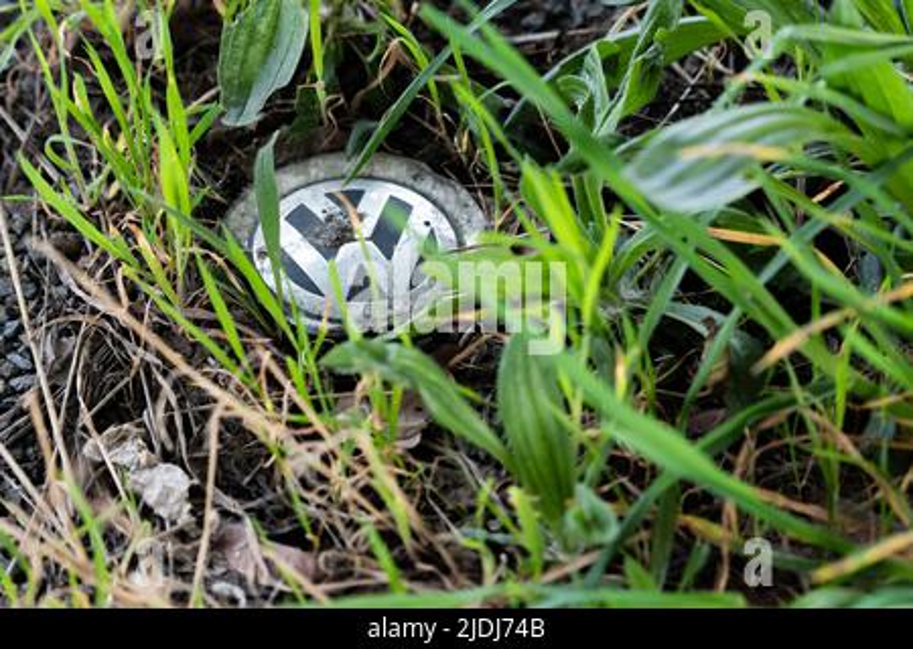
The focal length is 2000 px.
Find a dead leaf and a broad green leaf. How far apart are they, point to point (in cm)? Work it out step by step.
Dead leaf: pixel (260, 556), depth ≈ 46.6 cm
Broad green leaf: pixel (536, 426), depth ≈ 44.0 cm
Offset across the image ≈ 7.1 cm
Depth offset = 46.6 − 44.0 = 2.6 cm
Total distance = √(offset across the image² + depth offset²) = √(7.1² + 2.6²) = 7.6 cm
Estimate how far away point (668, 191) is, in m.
0.413
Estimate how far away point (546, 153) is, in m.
0.554
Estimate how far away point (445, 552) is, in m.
0.455
